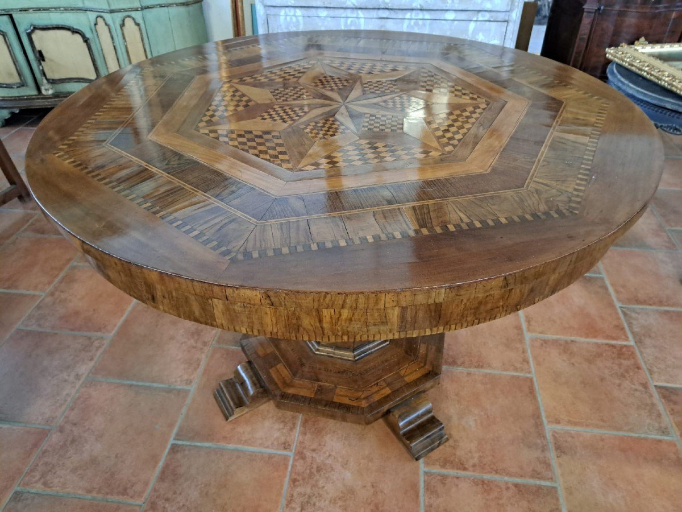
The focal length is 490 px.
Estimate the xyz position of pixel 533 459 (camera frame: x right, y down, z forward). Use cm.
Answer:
(50, 52, 126)

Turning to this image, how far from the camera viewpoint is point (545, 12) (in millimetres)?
3312

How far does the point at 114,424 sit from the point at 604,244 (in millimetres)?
1285

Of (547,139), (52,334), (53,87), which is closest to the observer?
(547,139)

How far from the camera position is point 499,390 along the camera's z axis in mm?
1447

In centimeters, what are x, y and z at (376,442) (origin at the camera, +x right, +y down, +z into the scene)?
(9, 50, 130)

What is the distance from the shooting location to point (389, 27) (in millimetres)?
2801

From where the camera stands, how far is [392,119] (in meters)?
1.22

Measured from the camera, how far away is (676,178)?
98.7 inches

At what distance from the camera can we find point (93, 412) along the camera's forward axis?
1.38 meters

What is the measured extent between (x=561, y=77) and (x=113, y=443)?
161cm

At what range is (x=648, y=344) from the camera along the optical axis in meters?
1.59

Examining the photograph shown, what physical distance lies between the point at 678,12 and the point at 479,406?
2.52m

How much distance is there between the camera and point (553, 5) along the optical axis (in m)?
3.11

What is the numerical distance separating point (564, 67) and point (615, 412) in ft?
3.37

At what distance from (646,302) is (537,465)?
0.87 meters

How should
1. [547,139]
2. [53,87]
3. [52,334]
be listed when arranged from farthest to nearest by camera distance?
[53,87]
[52,334]
[547,139]

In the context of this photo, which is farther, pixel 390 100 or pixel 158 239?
pixel 390 100

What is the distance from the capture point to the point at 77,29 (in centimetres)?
272

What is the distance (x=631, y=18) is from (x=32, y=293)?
318cm

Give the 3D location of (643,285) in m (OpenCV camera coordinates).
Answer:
(1.14, 0.11, 1.85)

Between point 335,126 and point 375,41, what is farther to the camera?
point 375,41
